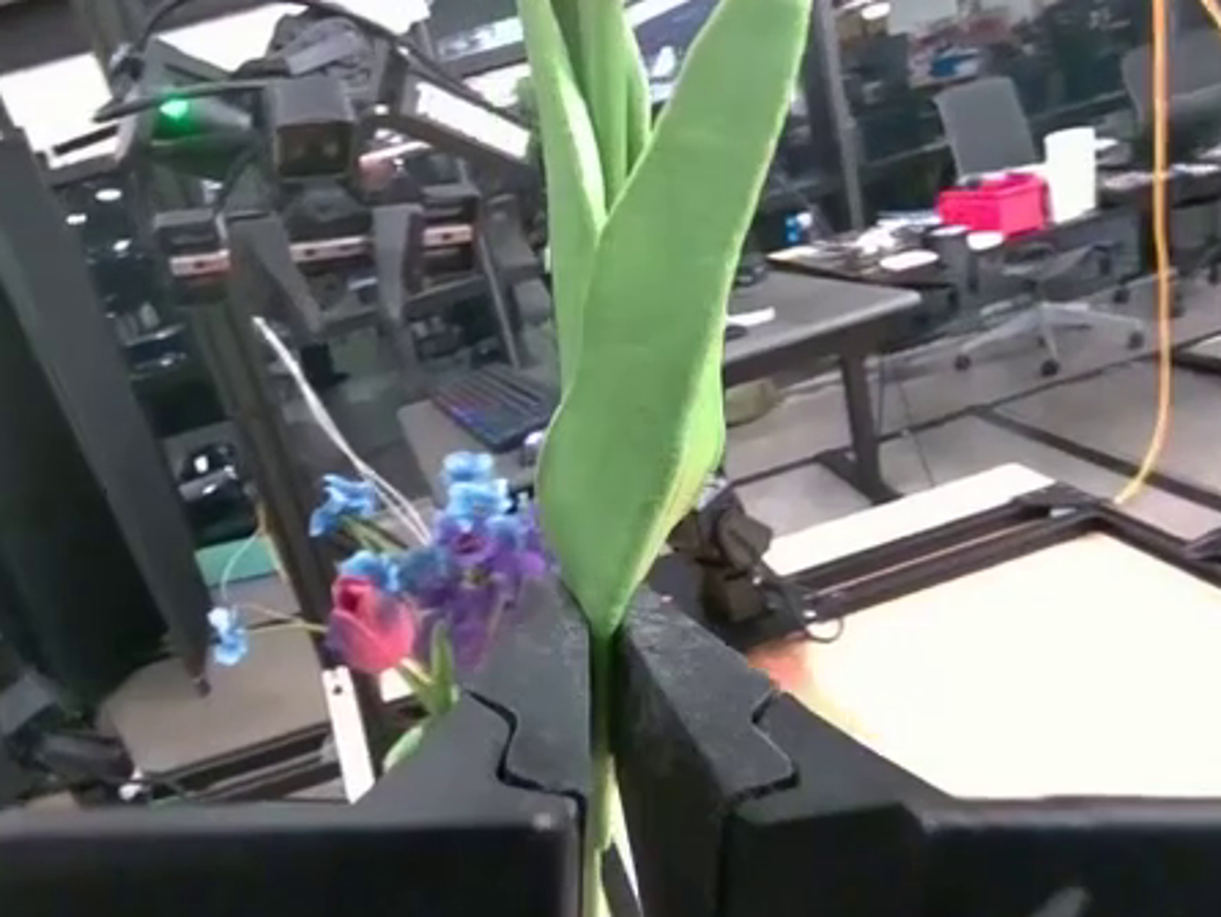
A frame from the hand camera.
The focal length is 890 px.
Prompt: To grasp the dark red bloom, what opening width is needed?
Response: 3.9 cm

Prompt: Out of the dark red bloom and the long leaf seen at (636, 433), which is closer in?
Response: the long leaf

